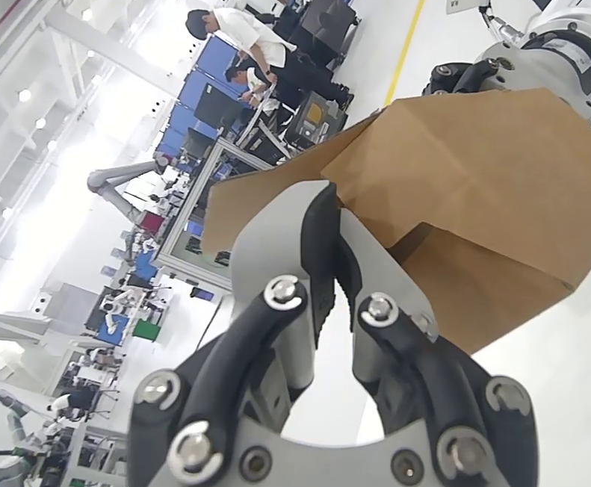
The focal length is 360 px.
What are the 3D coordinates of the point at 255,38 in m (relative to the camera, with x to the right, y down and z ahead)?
(-0.334, -1.685, 2.833)

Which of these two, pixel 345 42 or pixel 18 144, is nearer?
pixel 345 42

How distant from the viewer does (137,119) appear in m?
7.399

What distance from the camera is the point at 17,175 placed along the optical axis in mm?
7106

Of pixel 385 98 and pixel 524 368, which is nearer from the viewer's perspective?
pixel 524 368

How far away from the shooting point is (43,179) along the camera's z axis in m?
7.218

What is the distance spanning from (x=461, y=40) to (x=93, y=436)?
204.11 inches

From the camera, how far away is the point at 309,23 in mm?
4048

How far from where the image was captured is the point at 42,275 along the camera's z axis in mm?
7346

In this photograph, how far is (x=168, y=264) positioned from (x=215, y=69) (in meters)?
5.104

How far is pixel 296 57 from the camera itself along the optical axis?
3.148m

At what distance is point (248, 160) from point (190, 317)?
8.719ft

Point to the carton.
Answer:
(499, 177)

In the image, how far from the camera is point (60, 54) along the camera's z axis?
6713mm

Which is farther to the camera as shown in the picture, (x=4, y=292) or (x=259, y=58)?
(x=4, y=292)

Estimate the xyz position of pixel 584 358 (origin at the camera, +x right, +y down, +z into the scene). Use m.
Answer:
(0.281, 0.115, 0.322)

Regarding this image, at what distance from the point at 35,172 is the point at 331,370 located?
7767 mm

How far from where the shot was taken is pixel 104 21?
6.944 meters
